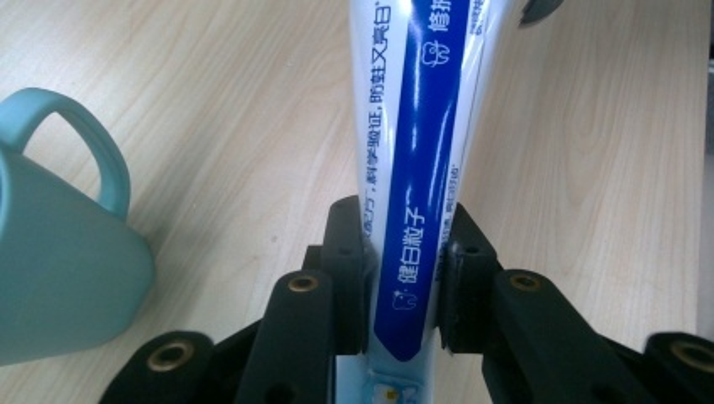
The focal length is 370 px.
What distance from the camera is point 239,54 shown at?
10.55 inches

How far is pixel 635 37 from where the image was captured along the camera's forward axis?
262 mm

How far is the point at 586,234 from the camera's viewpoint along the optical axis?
212mm

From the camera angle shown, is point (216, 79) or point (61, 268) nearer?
point (61, 268)

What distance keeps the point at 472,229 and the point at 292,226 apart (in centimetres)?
15.1

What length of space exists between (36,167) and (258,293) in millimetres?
115

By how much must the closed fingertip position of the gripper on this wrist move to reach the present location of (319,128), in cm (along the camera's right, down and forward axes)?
(-3.5, -5.7, 13.1)

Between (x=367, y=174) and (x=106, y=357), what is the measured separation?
0.199m

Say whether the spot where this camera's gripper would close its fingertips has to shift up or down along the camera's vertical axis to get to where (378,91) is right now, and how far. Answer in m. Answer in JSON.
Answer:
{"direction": "up", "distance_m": 0.030}

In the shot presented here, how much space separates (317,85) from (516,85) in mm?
138

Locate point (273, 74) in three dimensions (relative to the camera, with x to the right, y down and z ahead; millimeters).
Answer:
(-60, -91, 261)

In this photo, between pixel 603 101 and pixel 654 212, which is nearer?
pixel 654 212

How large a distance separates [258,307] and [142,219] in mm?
92

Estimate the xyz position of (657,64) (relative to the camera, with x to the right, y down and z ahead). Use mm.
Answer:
(210, -96, 253)

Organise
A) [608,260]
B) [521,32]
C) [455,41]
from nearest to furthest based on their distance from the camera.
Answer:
[455,41], [608,260], [521,32]

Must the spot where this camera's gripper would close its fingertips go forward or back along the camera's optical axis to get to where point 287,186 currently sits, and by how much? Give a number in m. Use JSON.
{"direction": "forward", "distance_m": 0.116}

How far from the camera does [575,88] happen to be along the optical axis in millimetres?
248

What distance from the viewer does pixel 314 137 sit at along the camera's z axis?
24.2 cm

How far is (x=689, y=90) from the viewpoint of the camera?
0.245m

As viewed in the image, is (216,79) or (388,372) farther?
(216,79)

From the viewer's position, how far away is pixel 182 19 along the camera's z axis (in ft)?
0.926

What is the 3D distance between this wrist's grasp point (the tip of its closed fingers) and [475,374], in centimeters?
12.3

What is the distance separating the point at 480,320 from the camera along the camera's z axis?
0.079m

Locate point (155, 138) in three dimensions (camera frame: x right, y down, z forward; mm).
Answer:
(-135, -42, 243)

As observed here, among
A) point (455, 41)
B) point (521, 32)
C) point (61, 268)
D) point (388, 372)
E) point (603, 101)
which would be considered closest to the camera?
point (455, 41)

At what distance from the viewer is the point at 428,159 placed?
75 millimetres

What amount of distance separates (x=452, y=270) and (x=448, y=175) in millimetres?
20
